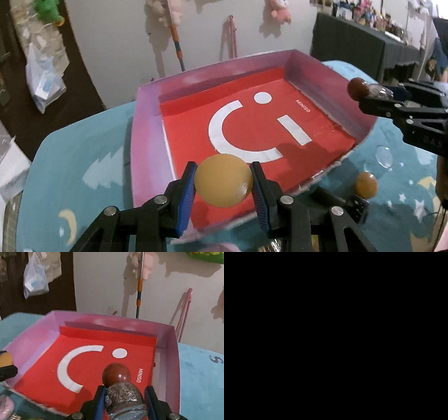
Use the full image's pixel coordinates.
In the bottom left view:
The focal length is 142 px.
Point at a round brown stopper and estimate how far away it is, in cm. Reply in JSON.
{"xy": [116, 375], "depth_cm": 11.9}
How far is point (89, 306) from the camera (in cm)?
134.3
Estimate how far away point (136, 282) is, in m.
1.058
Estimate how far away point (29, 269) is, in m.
0.638
